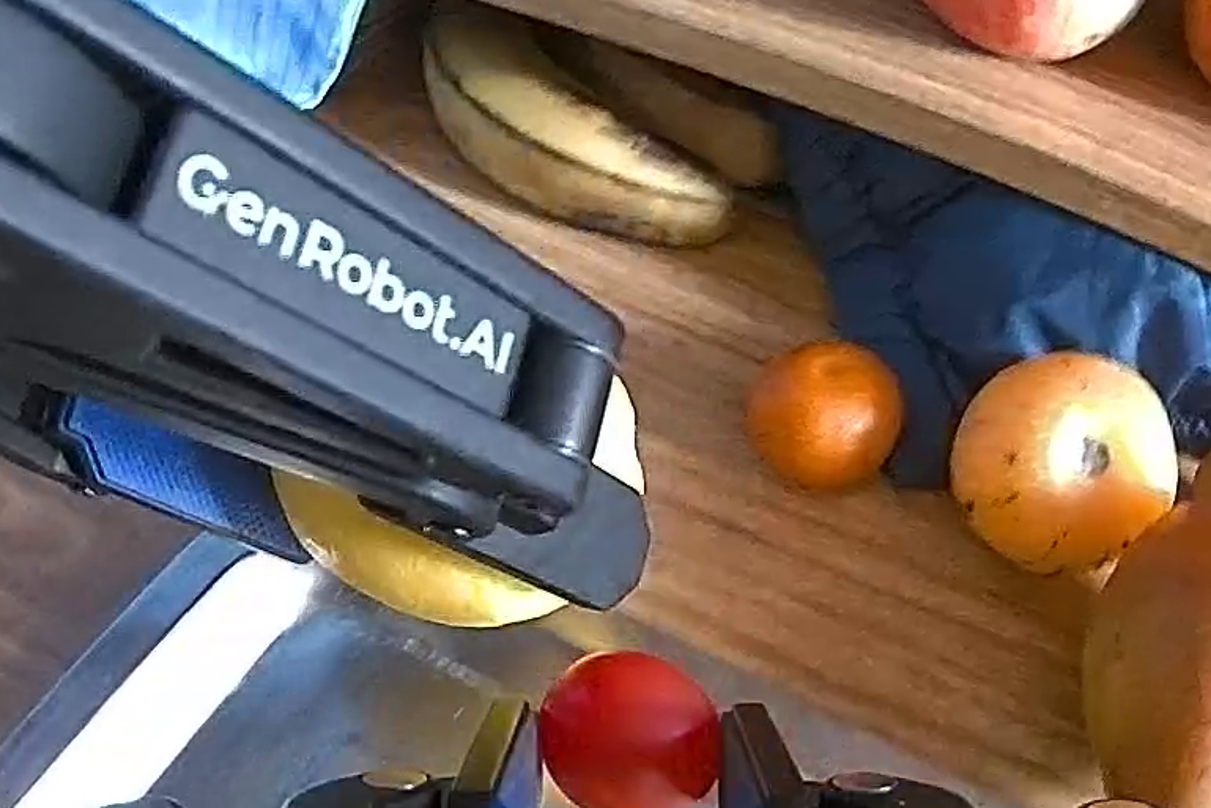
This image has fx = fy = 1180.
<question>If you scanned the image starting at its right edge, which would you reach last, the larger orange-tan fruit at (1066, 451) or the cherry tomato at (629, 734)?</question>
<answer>The cherry tomato</answer>
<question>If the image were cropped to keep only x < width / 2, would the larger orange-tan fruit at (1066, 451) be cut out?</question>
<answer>Yes</answer>
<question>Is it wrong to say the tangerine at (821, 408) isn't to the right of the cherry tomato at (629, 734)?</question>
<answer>Yes</answer>
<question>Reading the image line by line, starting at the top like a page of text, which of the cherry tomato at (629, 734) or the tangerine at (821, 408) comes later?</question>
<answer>The cherry tomato</answer>
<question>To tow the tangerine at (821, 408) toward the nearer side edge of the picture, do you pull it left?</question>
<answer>No</answer>
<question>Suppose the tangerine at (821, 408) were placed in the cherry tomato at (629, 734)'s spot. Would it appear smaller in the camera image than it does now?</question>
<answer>No</answer>
